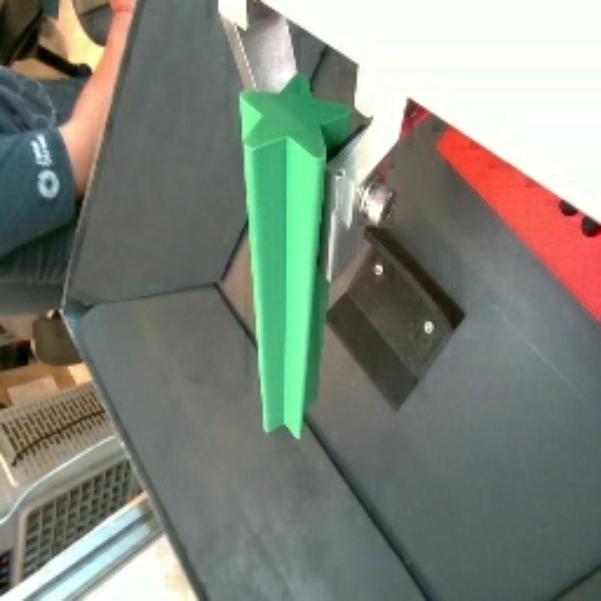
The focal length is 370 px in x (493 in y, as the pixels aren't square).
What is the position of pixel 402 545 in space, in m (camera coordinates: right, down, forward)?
(0.138, 0.233, 0.460)

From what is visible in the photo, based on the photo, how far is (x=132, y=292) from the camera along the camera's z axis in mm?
587

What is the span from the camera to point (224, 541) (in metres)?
0.465

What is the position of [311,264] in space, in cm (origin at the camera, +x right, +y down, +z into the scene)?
(0.6, -1.0, 13.1)

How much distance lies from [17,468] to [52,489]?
0.115m

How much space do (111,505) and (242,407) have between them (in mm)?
1202

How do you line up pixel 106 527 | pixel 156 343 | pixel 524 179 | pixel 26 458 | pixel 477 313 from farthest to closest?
1. pixel 26 458
2. pixel 156 343
3. pixel 106 527
4. pixel 477 313
5. pixel 524 179

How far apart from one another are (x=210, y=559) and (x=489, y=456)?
13.59 inches

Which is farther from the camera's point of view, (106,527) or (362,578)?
(106,527)

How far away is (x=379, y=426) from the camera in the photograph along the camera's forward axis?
463mm

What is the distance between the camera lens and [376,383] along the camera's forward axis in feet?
1.380

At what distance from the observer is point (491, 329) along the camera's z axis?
384 mm

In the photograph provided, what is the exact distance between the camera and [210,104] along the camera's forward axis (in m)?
0.473

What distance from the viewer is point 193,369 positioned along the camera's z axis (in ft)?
1.785

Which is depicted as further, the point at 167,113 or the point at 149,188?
the point at 149,188

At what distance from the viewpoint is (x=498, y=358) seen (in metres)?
0.383

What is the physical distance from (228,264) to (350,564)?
360 mm

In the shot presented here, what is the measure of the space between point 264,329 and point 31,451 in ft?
4.536

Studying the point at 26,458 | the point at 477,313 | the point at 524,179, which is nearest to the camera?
the point at 524,179

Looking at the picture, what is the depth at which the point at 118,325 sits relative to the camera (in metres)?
0.575

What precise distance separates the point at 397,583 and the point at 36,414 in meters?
1.353

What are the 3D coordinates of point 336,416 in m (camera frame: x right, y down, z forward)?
(0.058, 0.118, 0.495)
